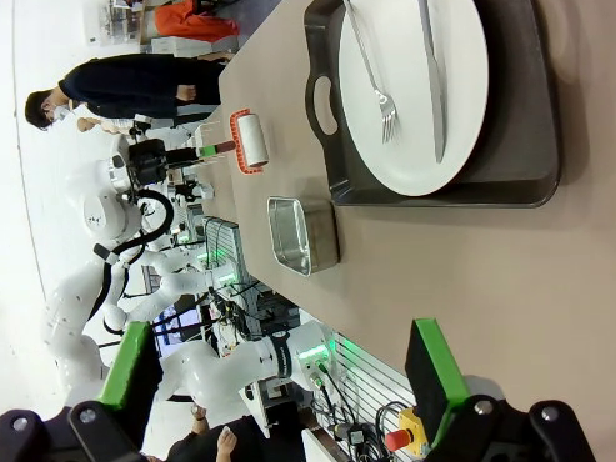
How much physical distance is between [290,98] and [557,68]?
56.3 cm

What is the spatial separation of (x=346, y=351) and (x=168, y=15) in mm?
3699

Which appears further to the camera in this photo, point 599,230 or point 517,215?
point 517,215

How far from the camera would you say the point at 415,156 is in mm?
468

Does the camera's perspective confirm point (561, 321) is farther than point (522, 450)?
Yes

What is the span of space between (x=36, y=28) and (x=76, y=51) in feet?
1.952

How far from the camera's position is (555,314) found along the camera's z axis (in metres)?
0.344

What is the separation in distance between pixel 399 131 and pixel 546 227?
8.16 inches

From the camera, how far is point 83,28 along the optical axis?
4.357 m

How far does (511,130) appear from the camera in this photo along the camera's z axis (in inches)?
13.99

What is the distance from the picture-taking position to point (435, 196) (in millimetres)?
458

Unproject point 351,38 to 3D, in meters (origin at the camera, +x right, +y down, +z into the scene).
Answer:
(0.055, -0.236, 0.520)

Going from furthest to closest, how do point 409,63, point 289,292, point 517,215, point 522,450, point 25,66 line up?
point 25,66 → point 289,292 → point 409,63 → point 517,215 → point 522,450

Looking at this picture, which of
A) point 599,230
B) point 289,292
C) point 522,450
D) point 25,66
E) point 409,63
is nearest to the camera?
point 522,450

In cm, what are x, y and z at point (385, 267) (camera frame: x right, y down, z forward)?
(10.4, 5.0, 60.2)

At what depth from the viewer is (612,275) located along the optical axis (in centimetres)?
28.5

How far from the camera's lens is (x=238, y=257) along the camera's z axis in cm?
230.1

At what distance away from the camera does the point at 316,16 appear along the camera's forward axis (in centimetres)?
59.6

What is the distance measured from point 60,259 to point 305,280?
14.219ft

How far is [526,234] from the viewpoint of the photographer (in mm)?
364

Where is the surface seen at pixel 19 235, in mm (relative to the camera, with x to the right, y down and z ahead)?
(-3048, 74, 4120)

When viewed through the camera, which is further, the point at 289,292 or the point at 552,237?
the point at 289,292

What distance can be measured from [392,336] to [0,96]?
5.114 meters
